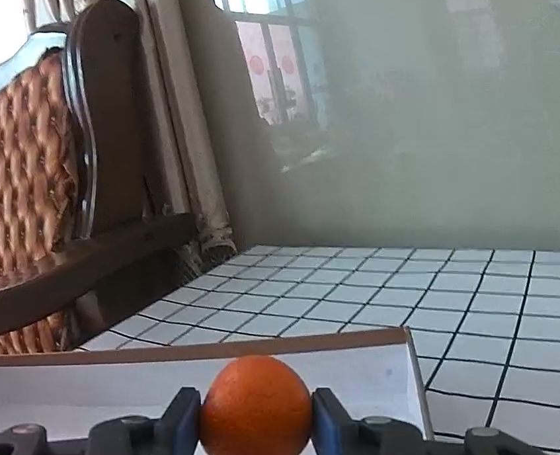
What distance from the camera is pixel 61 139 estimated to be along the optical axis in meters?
0.631

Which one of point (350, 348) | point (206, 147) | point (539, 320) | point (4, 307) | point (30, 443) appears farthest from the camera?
point (206, 147)

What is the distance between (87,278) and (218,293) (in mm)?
156

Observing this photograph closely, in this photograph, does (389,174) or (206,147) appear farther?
(206,147)

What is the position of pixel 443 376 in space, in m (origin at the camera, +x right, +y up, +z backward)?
(0.112, -0.098, -0.309)

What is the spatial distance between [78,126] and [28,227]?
0.172 m

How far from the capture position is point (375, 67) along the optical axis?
0.580 m

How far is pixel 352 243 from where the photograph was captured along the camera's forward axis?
662 mm

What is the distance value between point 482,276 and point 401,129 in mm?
215

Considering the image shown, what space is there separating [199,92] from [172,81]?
0.169 feet

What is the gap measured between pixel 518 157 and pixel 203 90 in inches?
18.05

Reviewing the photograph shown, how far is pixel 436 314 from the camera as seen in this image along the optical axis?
0.399 meters

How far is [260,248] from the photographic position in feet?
2.283

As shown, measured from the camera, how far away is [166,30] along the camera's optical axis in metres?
0.674

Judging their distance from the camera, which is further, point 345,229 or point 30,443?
point 345,229

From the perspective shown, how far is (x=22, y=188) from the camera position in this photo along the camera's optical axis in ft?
2.236

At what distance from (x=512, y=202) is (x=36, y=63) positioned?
702 mm

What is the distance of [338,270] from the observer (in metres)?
0.548

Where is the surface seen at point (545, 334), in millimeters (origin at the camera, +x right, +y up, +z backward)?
(203, -76, -329)

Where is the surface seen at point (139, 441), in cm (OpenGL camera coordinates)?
(-2.8, -4.2, -8.9)

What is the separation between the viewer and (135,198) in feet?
2.236

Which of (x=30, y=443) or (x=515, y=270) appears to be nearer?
(x=30, y=443)

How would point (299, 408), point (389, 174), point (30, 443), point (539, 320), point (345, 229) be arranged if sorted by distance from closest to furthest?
point (30, 443) < point (299, 408) < point (539, 320) < point (389, 174) < point (345, 229)
